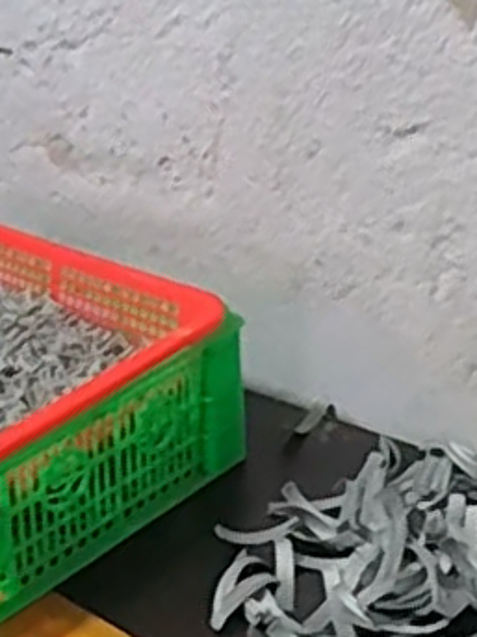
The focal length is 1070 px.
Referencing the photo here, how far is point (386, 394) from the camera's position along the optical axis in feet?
2.335

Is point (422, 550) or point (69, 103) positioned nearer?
point (422, 550)

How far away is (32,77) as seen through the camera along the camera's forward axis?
80.0 cm

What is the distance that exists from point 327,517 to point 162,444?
0.343 ft

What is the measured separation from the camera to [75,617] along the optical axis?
0.557 metres

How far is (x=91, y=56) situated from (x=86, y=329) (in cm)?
20.5

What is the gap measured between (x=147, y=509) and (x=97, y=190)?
27.3 centimetres

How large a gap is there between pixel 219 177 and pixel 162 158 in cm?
5.0

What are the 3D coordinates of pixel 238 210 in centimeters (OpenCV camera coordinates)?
(-0.1, -7.2, 72.9)

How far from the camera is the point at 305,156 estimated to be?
0.680 m

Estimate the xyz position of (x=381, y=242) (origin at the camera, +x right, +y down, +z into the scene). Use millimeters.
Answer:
(87, -46, 670)

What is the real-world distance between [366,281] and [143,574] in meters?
0.235

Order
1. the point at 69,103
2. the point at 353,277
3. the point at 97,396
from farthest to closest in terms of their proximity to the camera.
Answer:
the point at 69,103
the point at 353,277
the point at 97,396

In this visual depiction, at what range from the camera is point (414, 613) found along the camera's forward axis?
0.542 meters

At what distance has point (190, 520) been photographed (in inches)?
24.88

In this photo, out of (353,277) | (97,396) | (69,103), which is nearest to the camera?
(97,396)

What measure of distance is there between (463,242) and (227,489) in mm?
206

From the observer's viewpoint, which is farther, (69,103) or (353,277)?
(69,103)

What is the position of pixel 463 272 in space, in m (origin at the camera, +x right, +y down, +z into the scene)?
(0.132, -0.027, 0.643)

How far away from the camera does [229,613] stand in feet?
1.780

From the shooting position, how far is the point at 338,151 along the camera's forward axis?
0.665 meters

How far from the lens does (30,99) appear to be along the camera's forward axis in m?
0.812

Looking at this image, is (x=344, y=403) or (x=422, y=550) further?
(x=344, y=403)
